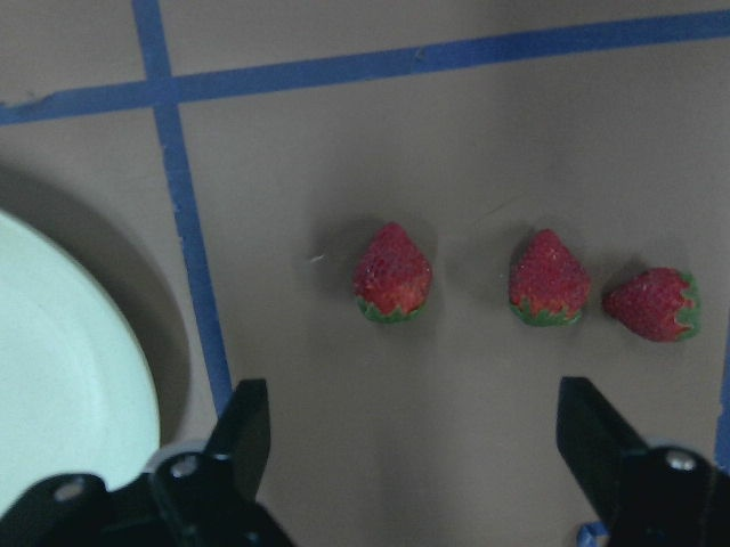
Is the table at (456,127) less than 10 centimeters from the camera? No
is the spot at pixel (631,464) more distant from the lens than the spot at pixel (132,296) No
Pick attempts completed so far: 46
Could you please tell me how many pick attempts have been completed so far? 46 pick attempts
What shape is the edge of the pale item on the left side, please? Curved, like a circle
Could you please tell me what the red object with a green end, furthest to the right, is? It is a strawberry.
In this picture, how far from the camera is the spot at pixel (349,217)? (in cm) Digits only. 21.9
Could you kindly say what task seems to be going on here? Picking up strawberries, it seems
